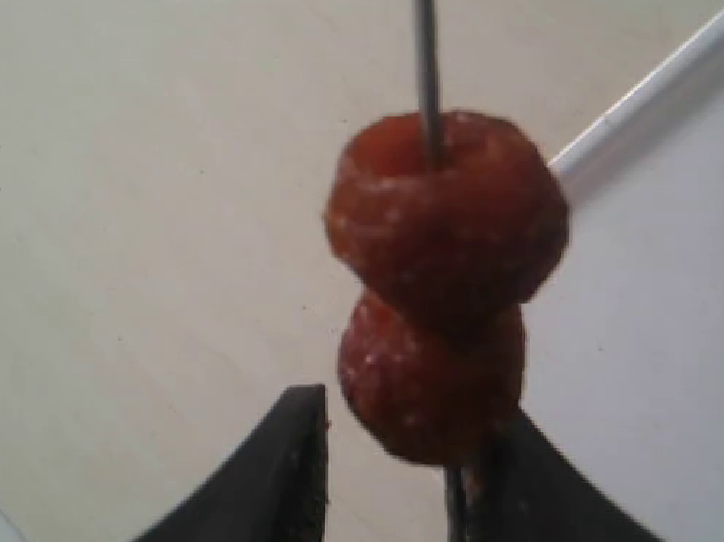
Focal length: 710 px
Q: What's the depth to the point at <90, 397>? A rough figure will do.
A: 40 cm
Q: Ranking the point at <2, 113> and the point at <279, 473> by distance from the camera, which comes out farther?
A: the point at <2, 113>
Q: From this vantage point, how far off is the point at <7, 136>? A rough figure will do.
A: 38 cm
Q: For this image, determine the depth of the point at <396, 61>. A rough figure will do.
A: 28 cm
